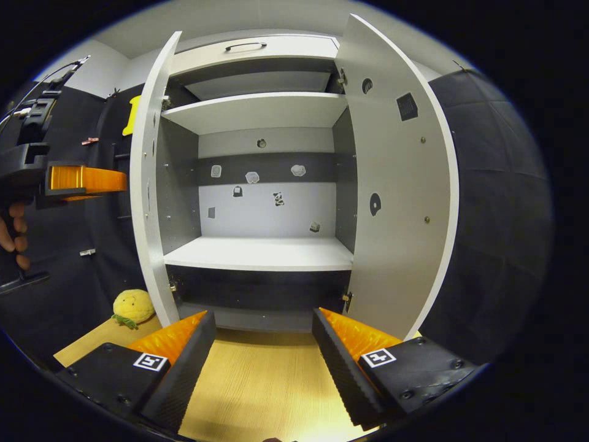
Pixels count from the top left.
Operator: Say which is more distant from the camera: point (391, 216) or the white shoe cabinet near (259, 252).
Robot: That would be the white shoe cabinet near (259, 252).
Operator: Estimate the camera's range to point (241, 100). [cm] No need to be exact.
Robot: Roughly 39 cm.
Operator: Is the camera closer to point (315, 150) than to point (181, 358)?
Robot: No.
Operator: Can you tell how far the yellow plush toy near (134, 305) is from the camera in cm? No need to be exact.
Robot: Roughly 40 cm from the viewpoint.
